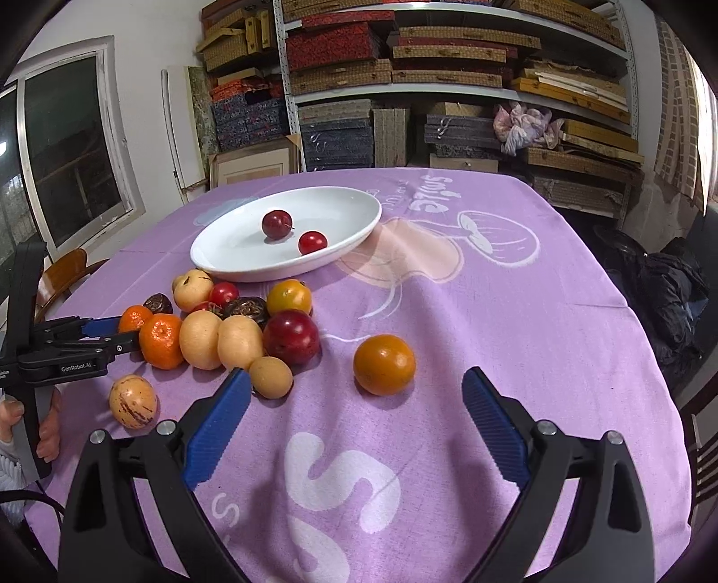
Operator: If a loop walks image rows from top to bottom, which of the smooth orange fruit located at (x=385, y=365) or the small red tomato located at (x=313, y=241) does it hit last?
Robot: the smooth orange fruit
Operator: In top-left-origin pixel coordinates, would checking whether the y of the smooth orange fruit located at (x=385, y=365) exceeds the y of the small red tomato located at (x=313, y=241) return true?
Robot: yes
